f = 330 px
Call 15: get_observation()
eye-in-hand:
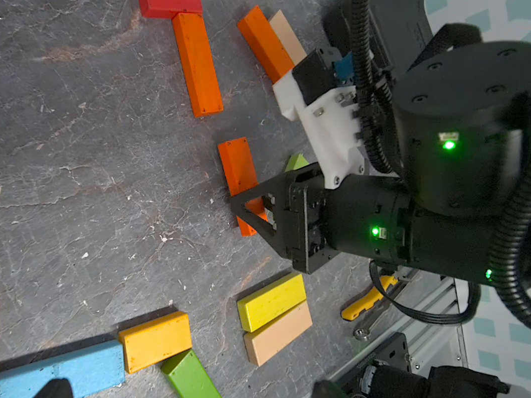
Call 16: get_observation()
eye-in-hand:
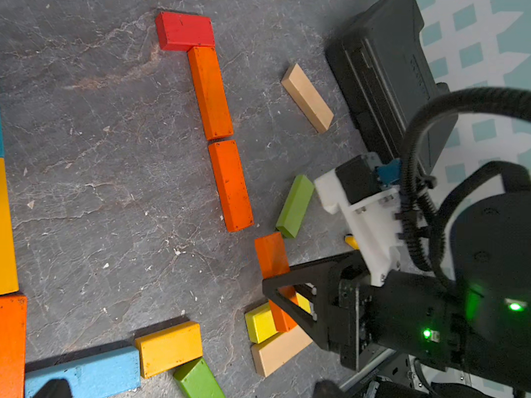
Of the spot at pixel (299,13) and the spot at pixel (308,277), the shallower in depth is the spot at pixel (308,277).
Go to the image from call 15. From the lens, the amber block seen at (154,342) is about 0.257 m away.
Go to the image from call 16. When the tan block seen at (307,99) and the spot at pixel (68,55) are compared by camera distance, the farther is the tan block seen at (307,99).
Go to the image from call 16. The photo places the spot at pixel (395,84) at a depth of 0.522 m.
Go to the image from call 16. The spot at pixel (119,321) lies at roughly 0.262 m from the camera.
